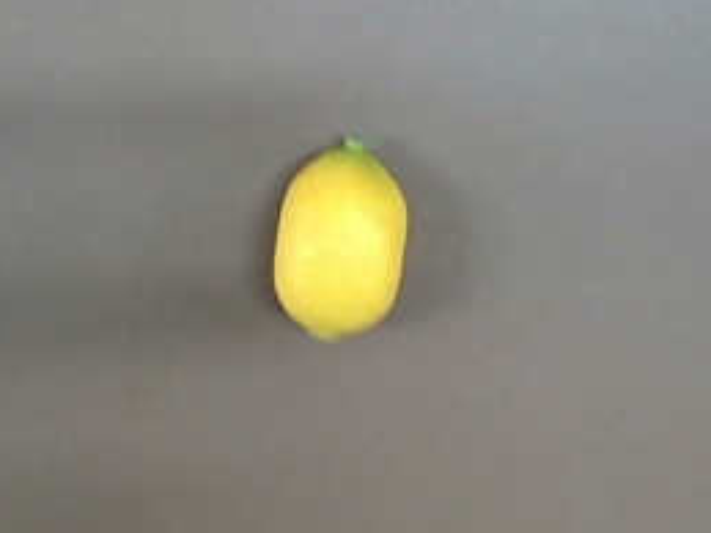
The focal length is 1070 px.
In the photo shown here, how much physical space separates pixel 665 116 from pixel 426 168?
0.391 ft

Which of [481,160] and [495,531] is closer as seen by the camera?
[481,160]

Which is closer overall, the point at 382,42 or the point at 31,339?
the point at 382,42

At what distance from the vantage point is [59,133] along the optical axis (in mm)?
529

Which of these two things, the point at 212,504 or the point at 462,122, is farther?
the point at 212,504

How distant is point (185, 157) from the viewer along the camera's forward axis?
0.528 metres

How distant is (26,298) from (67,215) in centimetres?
5.0

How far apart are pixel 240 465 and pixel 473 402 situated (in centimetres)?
12.8

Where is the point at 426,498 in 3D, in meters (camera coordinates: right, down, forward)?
(0.038, 0.122, 0.568)

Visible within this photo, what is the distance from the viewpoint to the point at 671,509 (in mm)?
562

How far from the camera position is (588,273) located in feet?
1.740

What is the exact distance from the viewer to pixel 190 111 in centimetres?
52.2

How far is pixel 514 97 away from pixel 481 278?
3.64 inches

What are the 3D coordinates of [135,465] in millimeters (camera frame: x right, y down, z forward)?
(-115, 105, 574)

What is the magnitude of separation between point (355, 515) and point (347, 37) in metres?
0.251

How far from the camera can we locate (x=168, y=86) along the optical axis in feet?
1.703

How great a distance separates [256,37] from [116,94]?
7.5cm

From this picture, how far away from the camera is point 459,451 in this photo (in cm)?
56.0

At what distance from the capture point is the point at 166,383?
1.838ft

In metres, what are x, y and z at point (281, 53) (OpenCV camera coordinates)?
(-0.035, -0.103, 0.511)

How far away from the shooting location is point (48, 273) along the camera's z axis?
1.799 feet
